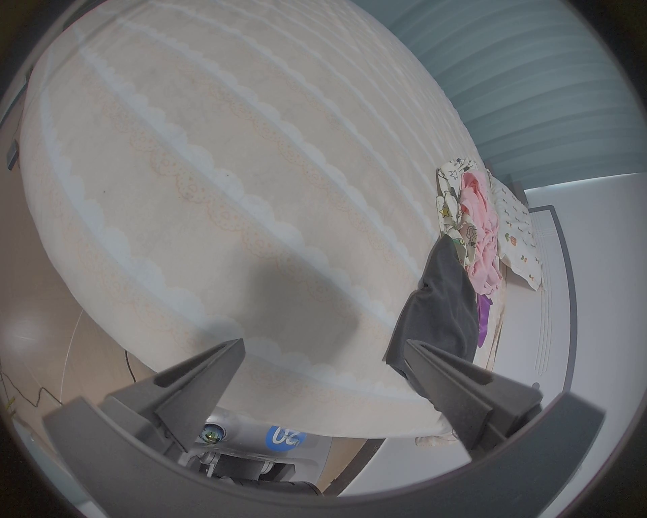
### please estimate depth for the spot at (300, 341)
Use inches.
approx. 4.9in

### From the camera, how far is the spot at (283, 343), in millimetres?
approx. 117mm

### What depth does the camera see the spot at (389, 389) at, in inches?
approx. 6.9in

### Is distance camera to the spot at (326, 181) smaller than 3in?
no

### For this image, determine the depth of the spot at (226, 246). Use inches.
approx. 4.0in

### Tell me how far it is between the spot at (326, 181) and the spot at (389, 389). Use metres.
approx. 0.241m

